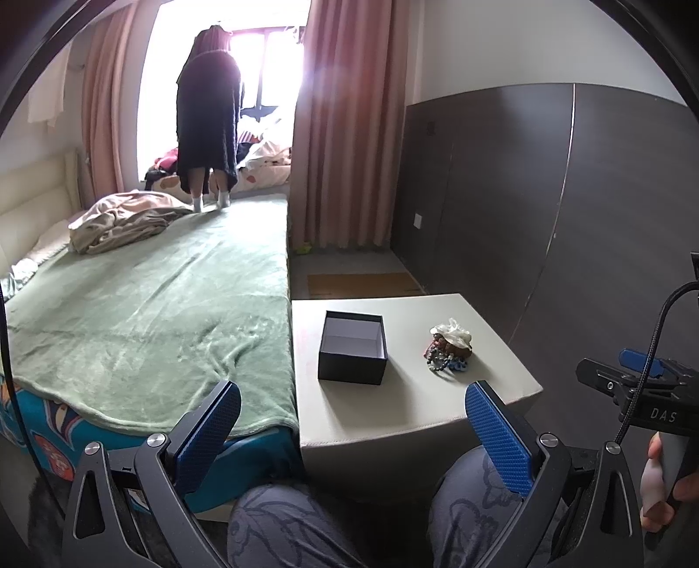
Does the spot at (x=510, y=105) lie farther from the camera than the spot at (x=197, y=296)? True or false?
True

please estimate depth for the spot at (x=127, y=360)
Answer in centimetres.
Maybe 37.7 centimeters.

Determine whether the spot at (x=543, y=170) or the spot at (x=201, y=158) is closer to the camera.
It looks like the spot at (x=543, y=170) is nearer.

